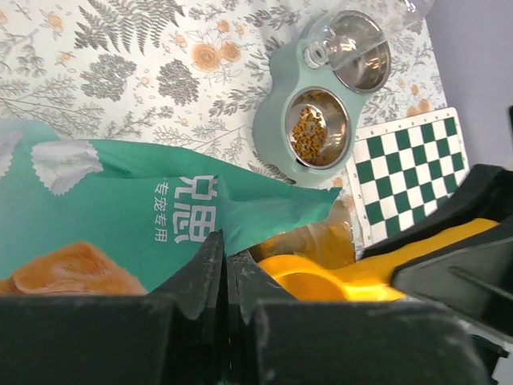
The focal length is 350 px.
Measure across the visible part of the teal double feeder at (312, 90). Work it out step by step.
True size ≈ 15.4 cm
Edge pixels: (270, 70), (360, 113)
Size in the image = √((360 − 270)² + (113 − 70)²) = 100 px
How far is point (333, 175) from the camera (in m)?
0.52
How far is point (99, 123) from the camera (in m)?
0.42
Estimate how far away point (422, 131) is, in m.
0.67
